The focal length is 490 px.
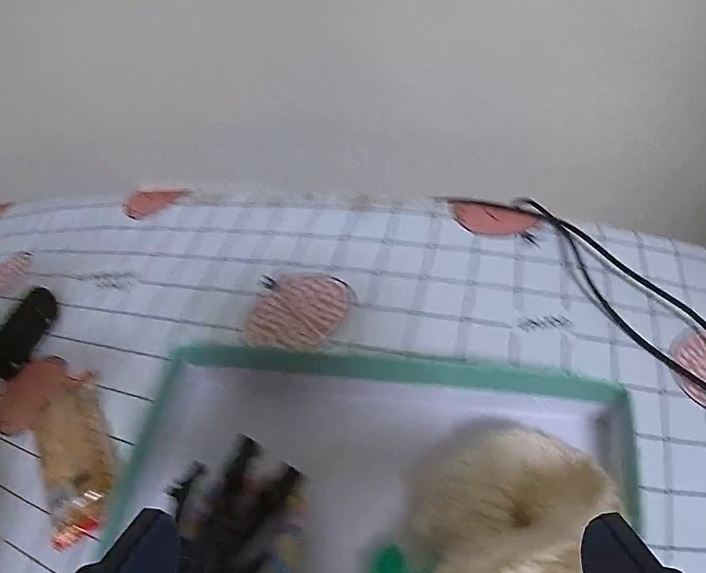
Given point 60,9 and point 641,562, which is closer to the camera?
point 641,562

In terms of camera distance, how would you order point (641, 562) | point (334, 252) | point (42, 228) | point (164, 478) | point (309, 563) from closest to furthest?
point (641, 562), point (309, 563), point (164, 478), point (334, 252), point (42, 228)

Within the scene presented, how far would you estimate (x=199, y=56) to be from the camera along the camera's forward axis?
0.361 metres

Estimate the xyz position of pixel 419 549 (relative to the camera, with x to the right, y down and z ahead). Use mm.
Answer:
(27, 106, 176)

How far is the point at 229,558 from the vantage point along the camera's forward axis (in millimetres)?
171

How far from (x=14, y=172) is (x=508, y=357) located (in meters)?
0.587

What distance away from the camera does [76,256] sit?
38.2 cm

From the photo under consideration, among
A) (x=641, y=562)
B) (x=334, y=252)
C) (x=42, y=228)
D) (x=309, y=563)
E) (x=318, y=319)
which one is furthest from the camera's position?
(x=42, y=228)

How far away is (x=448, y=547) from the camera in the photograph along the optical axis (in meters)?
0.160

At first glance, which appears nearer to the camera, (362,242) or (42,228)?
(362,242)

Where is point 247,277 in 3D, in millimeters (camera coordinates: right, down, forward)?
(-71, -7, 323)

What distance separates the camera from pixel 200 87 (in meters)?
0.379

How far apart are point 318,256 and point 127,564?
26.6 cm

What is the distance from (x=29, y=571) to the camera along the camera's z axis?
0.193 m

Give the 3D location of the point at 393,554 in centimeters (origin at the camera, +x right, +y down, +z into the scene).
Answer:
(1.6, 10.8, 17.5)

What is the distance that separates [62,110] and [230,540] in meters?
0.460

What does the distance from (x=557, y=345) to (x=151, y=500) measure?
0.233 meters

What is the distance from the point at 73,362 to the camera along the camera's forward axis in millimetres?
295

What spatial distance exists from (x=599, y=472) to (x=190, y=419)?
0.204m

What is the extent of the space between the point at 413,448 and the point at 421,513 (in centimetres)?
4.2

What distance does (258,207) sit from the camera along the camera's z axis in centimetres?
37.6

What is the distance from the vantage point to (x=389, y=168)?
0.392 metres

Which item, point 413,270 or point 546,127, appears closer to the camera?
point 413,270
